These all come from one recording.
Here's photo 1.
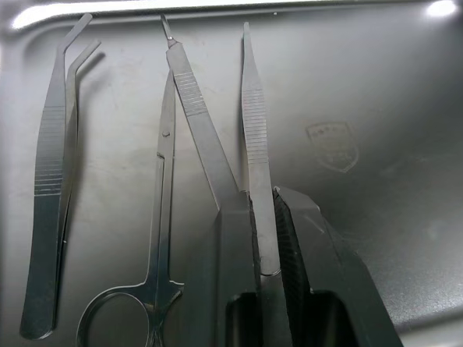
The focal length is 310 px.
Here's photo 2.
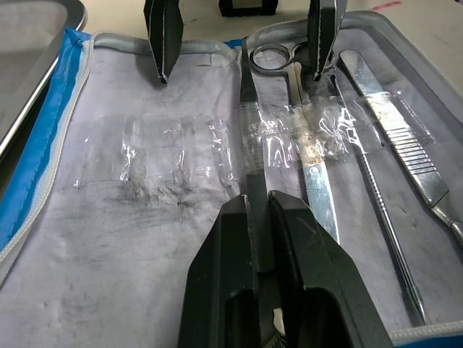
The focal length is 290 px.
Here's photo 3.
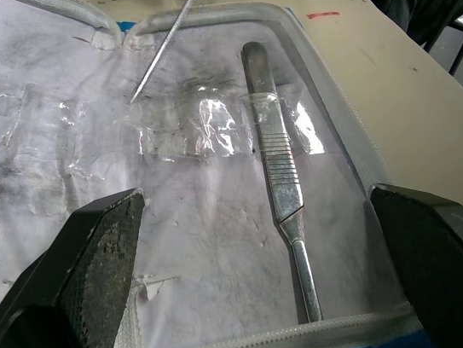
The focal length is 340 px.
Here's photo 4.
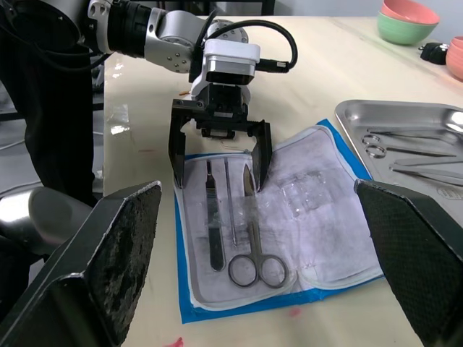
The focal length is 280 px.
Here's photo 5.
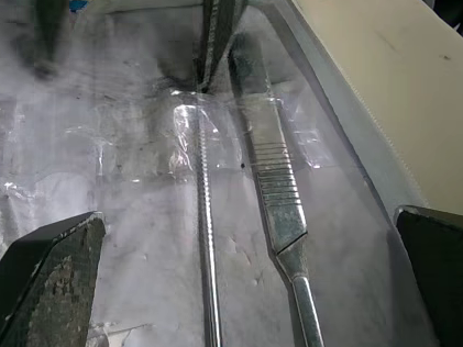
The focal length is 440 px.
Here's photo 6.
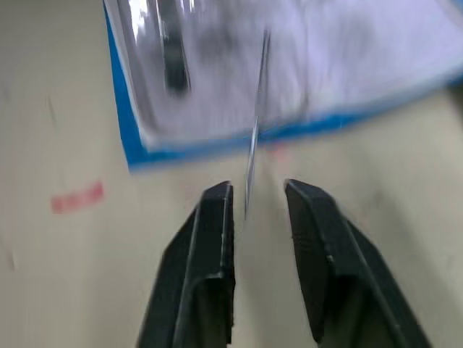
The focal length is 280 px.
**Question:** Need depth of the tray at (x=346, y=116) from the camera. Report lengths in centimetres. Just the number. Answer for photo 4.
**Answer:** 39.9

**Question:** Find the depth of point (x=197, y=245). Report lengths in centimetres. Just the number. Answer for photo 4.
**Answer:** 25.3

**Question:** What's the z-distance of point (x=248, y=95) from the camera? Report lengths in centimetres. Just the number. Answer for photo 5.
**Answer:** 13.0

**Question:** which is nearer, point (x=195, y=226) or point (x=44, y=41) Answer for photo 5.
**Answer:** point (x=195, y=226)

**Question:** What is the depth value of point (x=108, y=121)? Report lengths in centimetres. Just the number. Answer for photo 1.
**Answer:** 11.9

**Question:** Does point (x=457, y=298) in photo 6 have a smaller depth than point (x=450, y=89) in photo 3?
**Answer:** yes

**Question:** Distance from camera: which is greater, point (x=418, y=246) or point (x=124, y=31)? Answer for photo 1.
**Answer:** point (x=124, y=31)

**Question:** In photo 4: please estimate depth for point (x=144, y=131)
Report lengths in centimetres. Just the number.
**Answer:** 36.5

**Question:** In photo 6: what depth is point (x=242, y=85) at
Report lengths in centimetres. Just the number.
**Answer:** 13.4

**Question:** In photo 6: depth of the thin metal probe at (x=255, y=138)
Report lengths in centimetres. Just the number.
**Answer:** 12.4

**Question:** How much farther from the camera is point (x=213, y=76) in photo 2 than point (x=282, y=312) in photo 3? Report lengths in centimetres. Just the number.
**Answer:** 6.1

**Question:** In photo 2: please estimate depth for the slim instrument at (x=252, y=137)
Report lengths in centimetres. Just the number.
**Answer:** 11.8

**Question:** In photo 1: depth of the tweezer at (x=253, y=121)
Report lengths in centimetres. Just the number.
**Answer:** 12.2

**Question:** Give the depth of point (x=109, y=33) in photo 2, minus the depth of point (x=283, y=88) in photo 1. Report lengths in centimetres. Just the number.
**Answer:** 2.2

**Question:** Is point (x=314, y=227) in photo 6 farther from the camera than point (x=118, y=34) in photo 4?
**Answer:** no

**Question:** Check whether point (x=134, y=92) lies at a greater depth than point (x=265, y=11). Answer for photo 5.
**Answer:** no

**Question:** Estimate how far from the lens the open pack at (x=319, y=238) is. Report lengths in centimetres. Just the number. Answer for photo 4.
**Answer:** 26.3

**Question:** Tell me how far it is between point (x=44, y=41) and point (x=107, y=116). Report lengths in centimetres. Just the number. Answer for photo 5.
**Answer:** 3.5

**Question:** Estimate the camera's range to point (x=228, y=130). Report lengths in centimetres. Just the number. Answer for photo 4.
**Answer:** 34.6

